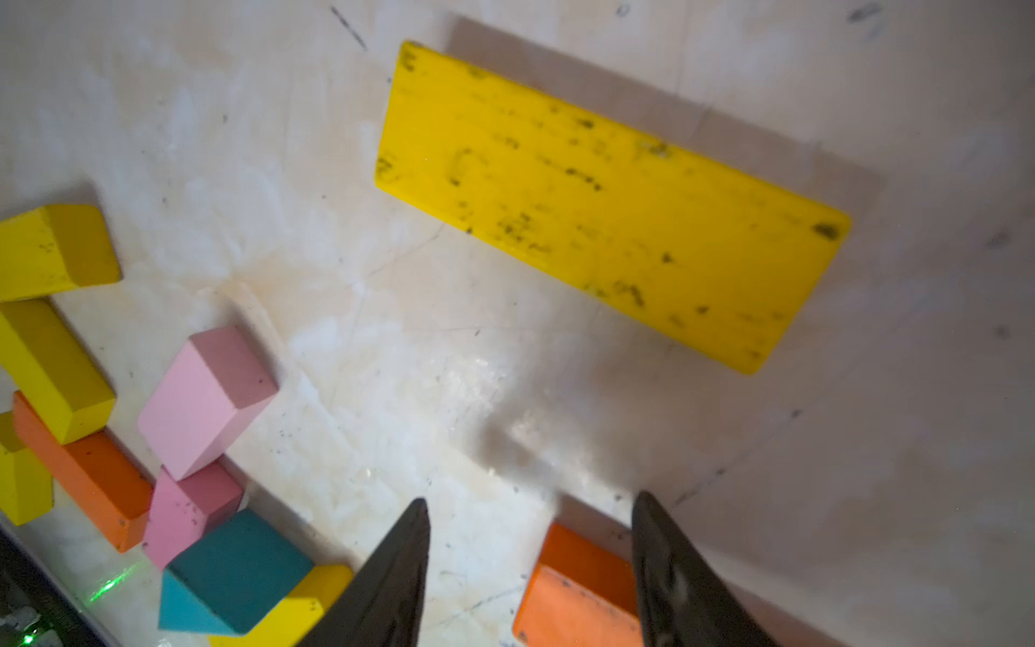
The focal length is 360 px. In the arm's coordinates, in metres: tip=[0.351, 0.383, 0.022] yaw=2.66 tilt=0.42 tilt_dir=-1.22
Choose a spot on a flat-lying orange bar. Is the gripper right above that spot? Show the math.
Flat-lying orange bar: pixel (577, 588)
Spot straight below the gripper: (534, 496)
Offset right in the image ≈ 0.015 m
Offset up in the image ≈ -0.013 m
Image right, in the arm's axes = (cos(yaw), sin(yaw)) = (cos(2.66), sin(2.66)) = (-0.886, 0.463)
Image up, in the arm's axes = (-sin(yaw), cos(yaw)) = (-0.463, -0.886)
Move = offset right × image right + offset up × image up = 0.015 × (-0.886, 0.463) + (-0.013) × (-0.463, -0.886) = (-0.007, 0.018) m
Goal = tip + move = (0.351, 0.383) + (-0.007, 0.018) = (0.344, 0.401) m
Distance to move = √((-0.007)² + 0.018²) = 0.019 m
Lined up (within 0.02 m)? 0.019 < 0.02, so yes
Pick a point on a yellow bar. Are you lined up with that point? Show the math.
Yellow bar: pixel (611, 206)
Spot straight below the gripper: (534, 496)
Offset right in the image ≈ 0.020 m
Offset up in the image ≈ 0.075 m
Image right, in the arm's axes = (cos(yaw), sin(yaw)) = (cos(2.66), sin(2.66)) = (-0.886, 0.463)
Image up, in the arm's axes = (-sin(yaw), cos(yaw)) = (-0.463, -0.886)
Move = offset right × image right + offset up × image up = 0.020 × (-0.886, 0.463) + 0.075 × (-0.463, -0.886) = (-0.052, -0.057) m
Goal = tip + move = (0.351, 0.383) + (-0.052, -0.057) = (0.299, 0.326) m
Distance to move = √((-0.052)² + (-0.057)²) = 0.077 m
Lined up (within 0.02 m)? 0.077 ≥ 0.02, so no
